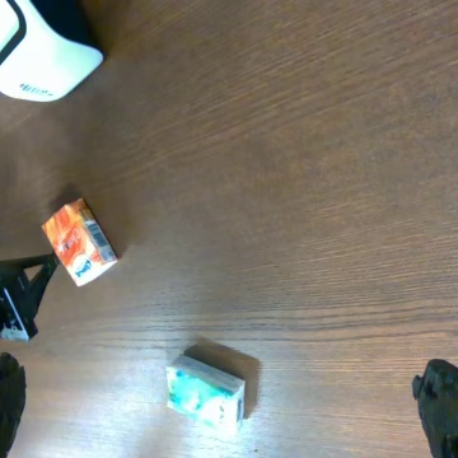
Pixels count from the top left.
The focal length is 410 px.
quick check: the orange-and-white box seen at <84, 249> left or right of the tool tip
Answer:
From what I can see, left.
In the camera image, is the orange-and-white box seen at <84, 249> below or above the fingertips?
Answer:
In the camera image, the orange-and-white box seen at <84, 249> is above the fingertips.
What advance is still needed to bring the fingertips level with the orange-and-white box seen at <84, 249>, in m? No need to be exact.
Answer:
About 0.29 m along the axis.
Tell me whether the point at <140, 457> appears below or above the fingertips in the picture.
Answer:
In the picture, the point at <140, 457> is below the fingertips.
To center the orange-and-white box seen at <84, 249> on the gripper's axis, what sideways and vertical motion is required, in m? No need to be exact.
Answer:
Move the gripper 0.14 m to the left and 0.12 m down.
